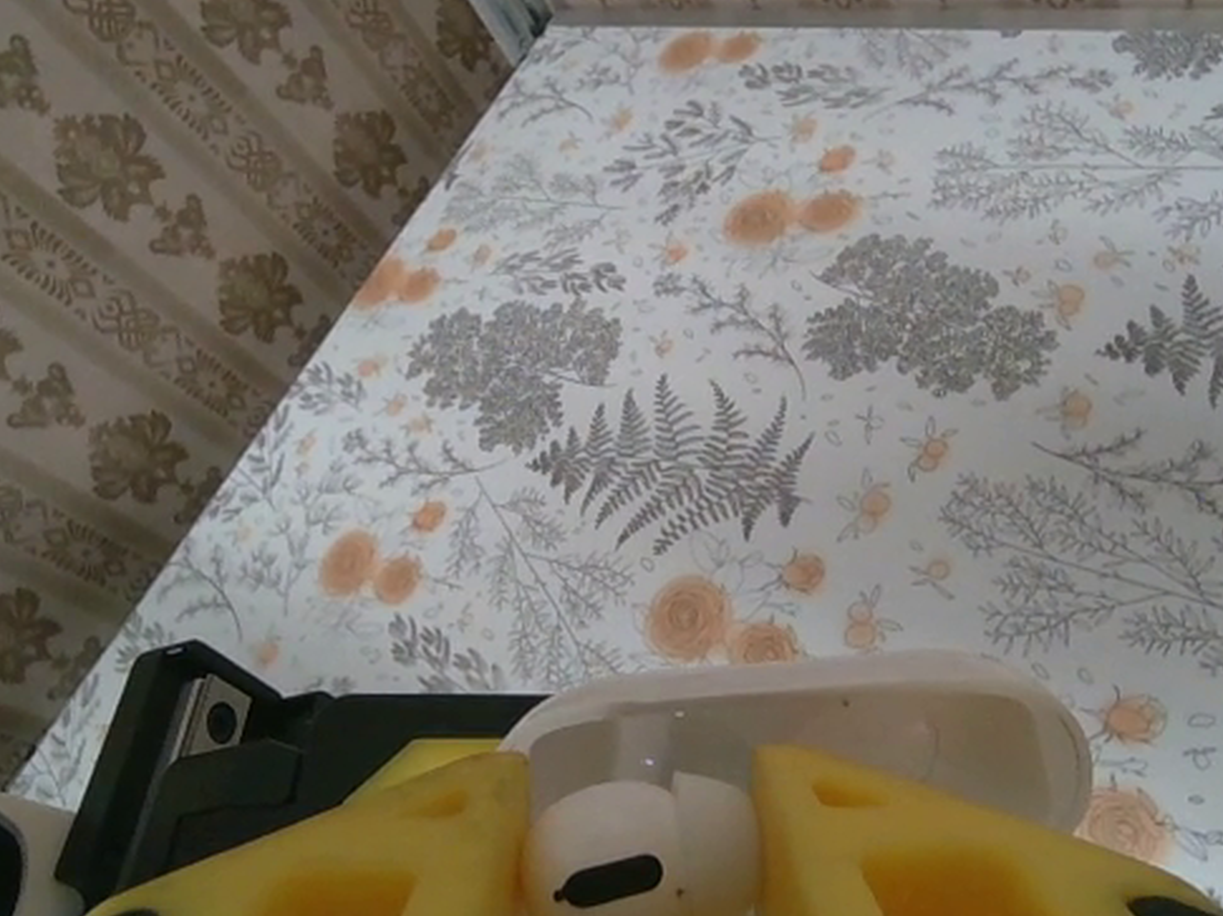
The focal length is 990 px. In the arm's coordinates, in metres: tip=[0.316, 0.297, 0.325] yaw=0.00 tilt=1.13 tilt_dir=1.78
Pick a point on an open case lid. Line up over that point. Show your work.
Open case lid: at (924, 710)
Spot straight below the gripper: (640, 796)
Error right in the image ≈ 0.026 m
Error up in the image ≈ 0.007 m
Image right, in the arm's axes = (cos(yaw), sin(yaw)) = (cos(0.00), sin(0.00)) = (1.000, 0.000)
Image up, in the arm's axes = (-sin(yaw), cos(yaw)) = (0.000, 1.000)
Move = error right * image right + error up * image up = 0.026 * (1.000, 0.000) + 0.007 * (0.000, 1.000) = (0.026, 0.007) m
Target = tip + move = (0.316, 0.297) + (0.026, 0.007) = (0.342, 0.304) m
Length of the move = sqrt(0.026^2 + 0.007^2) = 0.027 m
Lined up already (within 0.02 m)? 0.027 >= 0.02, so no
